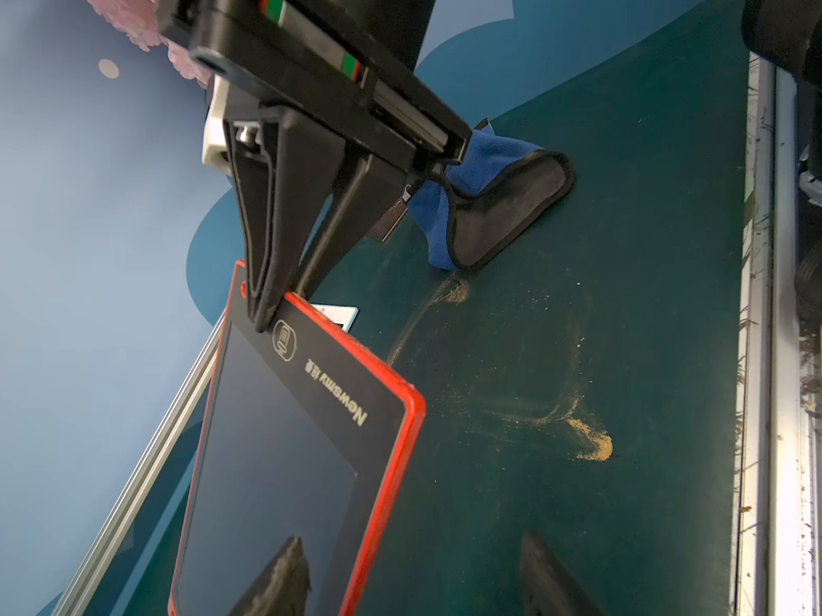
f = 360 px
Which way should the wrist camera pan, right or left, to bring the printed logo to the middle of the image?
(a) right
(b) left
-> (b)
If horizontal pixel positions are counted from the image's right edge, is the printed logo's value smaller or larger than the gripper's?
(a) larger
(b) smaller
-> (a)
